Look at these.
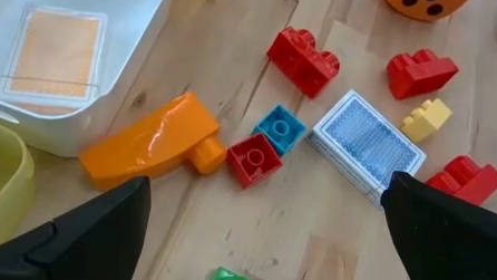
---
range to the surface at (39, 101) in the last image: 25 centimetres
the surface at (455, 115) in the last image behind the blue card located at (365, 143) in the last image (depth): 7 centimetres
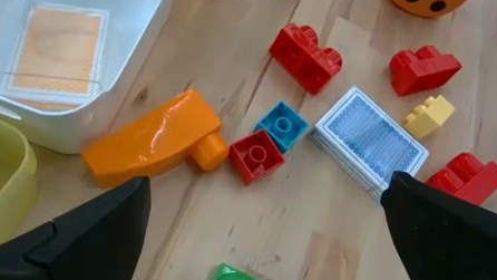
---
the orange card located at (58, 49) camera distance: 27 centimetres
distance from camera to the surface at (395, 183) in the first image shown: 10 centimetres
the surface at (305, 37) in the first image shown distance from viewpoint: 33 centimetres
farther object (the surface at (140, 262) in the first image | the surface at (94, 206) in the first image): the surface at (140, 262) in the first image
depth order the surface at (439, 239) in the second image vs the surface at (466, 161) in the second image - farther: the surface at (466, 161) in the second image
